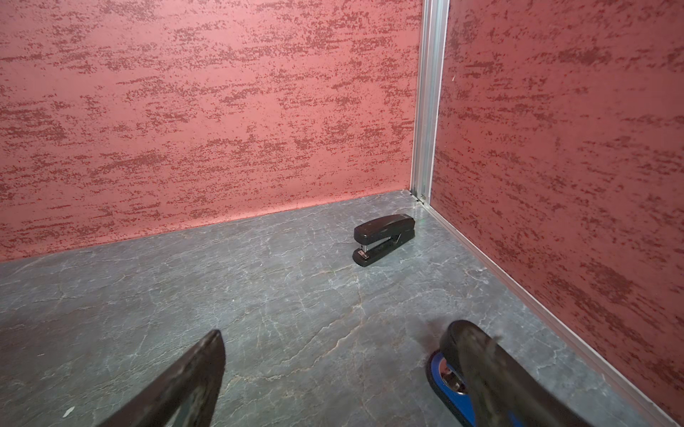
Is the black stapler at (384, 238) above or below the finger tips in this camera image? The black stapler at (384, 238) appears above the finger tips in the camera image.
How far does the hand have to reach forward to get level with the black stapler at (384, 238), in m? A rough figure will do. Estimated 0.23 metres.
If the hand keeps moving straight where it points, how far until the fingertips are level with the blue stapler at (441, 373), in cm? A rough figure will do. 6 centimetres more.
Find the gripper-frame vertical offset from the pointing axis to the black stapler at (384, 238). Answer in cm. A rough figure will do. You'd move 10 centimetres down.
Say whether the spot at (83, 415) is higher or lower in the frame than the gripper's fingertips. In the frame, the spot at (83, 415) appears lower than the gripper's fingertips.
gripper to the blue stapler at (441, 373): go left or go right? I'd say right.
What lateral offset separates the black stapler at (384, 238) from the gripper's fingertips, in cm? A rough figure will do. Just about 6 centimetres right.
